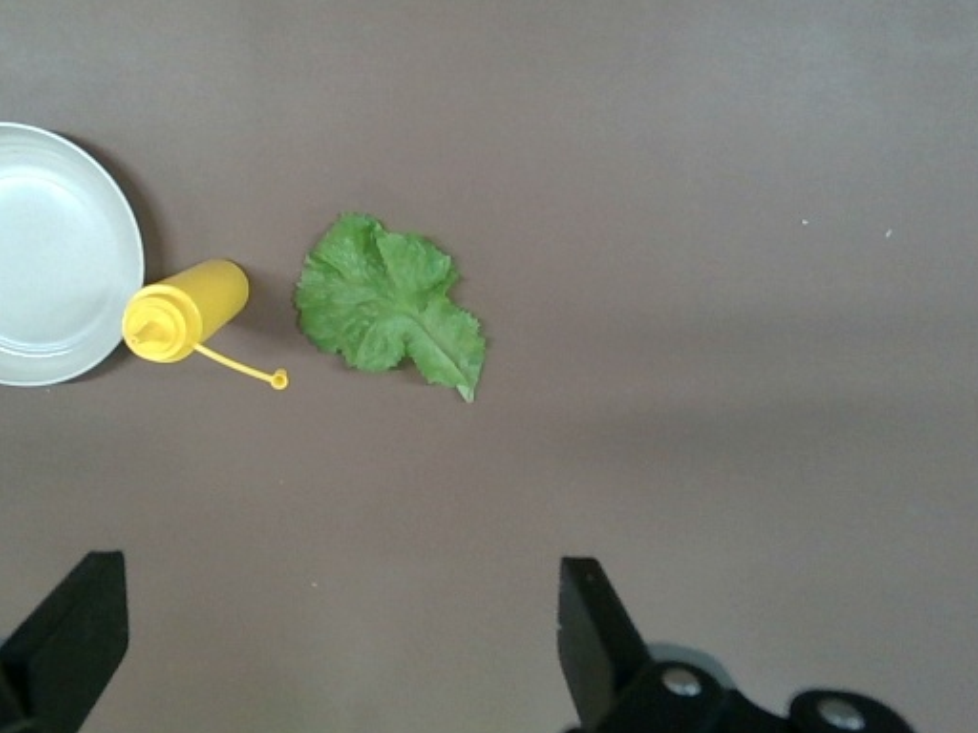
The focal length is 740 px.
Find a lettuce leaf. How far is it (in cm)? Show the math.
Location: (375, 306)
Opposite edges: (302, 275), (479, 325)
Size in pixels = √((479 - 302)² + (325 - 275)²) = 184 px
Real size ≈ 14.0 cm
Distance from the camera = focal length × real size / size in pixels = 740 × 14.0 / 184 = 56.3 cm
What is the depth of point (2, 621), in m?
0.636
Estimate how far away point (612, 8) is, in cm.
52.9
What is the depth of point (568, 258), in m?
0.566
